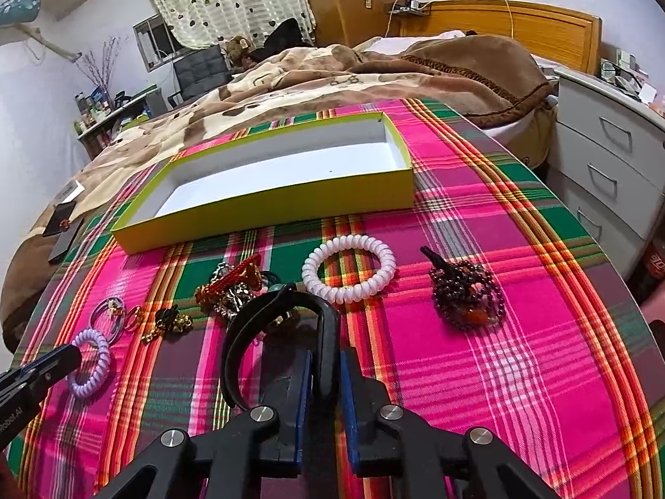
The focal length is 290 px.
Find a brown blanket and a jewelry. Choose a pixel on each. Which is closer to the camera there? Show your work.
Brown blanket: at (489, 77), depth ≈ 56.1 cm
Jewelry: at (347, 293), depth ≈ 15.9 cm
Comparison: 15.9 < 56.1
Closer: jewelry
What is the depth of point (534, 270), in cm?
14.8
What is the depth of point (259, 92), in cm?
95.8
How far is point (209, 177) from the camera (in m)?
0.326
